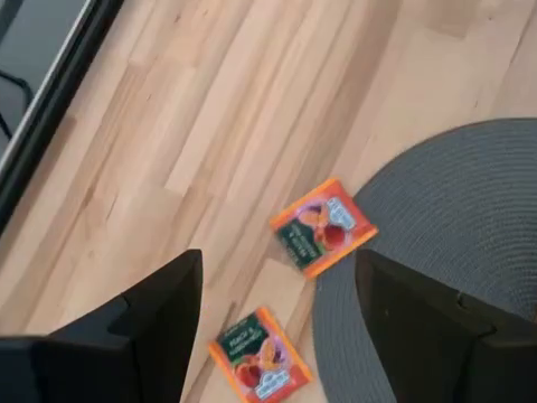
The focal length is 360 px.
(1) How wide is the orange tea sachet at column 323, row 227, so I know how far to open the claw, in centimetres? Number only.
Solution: 7.4
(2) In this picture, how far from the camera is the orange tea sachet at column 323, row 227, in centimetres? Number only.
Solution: 32.8
